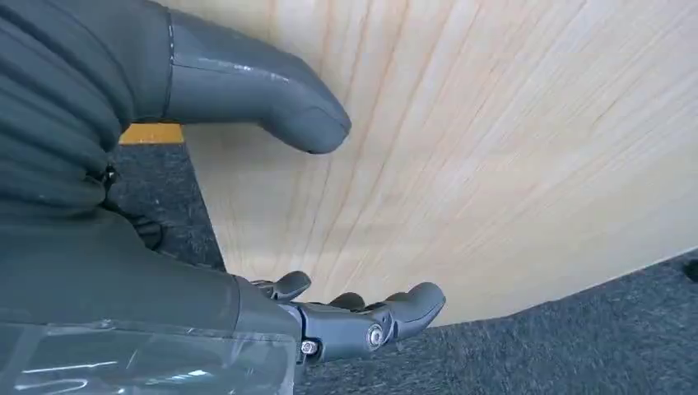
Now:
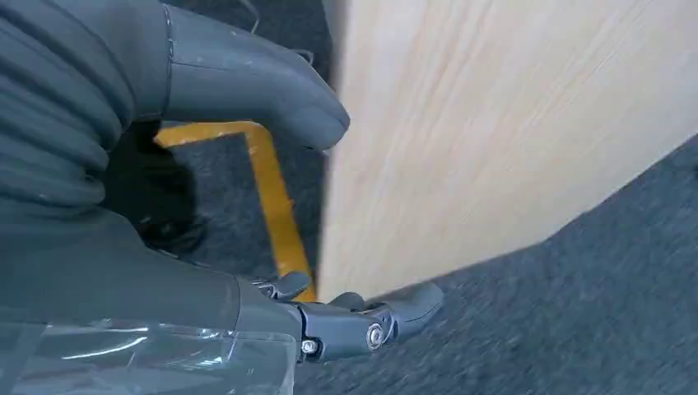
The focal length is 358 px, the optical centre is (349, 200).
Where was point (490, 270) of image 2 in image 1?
[444, 337]
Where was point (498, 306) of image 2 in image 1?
[442, 378]
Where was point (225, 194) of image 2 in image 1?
[188, 208]
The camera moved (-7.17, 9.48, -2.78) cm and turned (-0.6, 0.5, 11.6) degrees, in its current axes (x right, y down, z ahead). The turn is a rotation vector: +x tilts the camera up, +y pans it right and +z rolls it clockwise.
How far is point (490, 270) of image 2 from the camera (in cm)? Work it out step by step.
In image 1: (444, 337)
Lens distortion: small
Corrected for the turn = (444, 337) rotated by (0.6, -0.5, -11.6) degrees = (465, 311)
Disparity in y = 311 - 270 = 41 px
Pixels from centre = 311 - 200 = 111 px
Depth = (focal length * move down - pixels from centre * move ahead) / disparity = (358 * 9.48 - 111 * (-2.78)) / 41 = (3393.84 - (-308.58)) / 41 = 3702.42 / 41 = 90.3 cm
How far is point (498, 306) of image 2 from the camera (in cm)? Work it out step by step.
In image 1: (442, 378)
Lens distortion: small
Corrected for the turn = (442, 378) rotated by (0.6, -0.5, -11.6) degrees = (471, 351)
Disparity in y = 351 - 306 = 45 px
Pixels from centre = 351 - 200 = 151 px
Depth = (focal length * move down - pixels from centre * move ahead) / disparity = (358 * 9.48 - 151 * (-2.78)) / 45 = (3393.84 - (-419.78)) / 45 = 3813.62 / 45 = 84.7 cm
